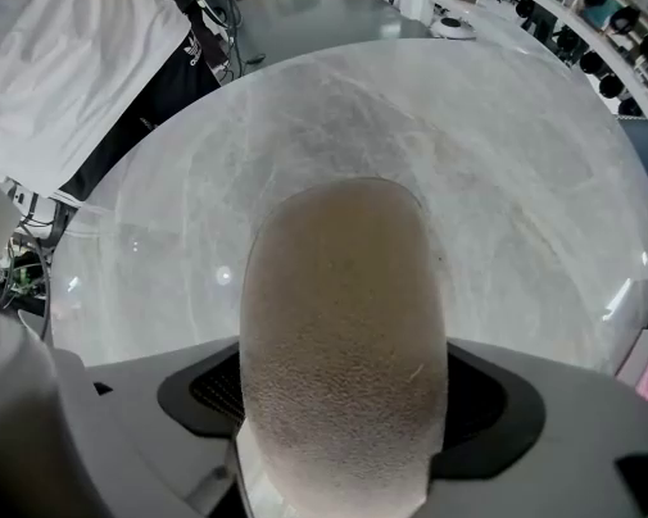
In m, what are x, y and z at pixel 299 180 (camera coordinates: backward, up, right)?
(-0.118, 0.050, -0.016)

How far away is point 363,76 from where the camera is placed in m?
0.12

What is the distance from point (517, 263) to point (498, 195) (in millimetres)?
47

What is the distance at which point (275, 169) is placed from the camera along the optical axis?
122mm

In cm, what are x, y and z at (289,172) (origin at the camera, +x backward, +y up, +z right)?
(-12.0, 5.7, -2.4)

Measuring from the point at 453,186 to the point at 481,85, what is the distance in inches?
4.88

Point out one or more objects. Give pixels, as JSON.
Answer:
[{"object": "brown pebbled glasses case", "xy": [338, 345]}]

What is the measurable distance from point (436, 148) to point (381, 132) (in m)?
0.04

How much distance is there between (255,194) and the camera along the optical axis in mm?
122

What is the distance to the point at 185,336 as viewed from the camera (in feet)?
0.40

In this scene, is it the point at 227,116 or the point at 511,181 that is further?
the point at 227,116

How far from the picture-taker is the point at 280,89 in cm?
13.1

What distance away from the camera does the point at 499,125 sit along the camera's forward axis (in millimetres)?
96

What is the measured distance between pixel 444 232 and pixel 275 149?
0.12 metres

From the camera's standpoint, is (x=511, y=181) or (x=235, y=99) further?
(x=235, y=99)

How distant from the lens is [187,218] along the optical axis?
5.17 inches

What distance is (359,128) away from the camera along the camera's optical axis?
11.5 cm
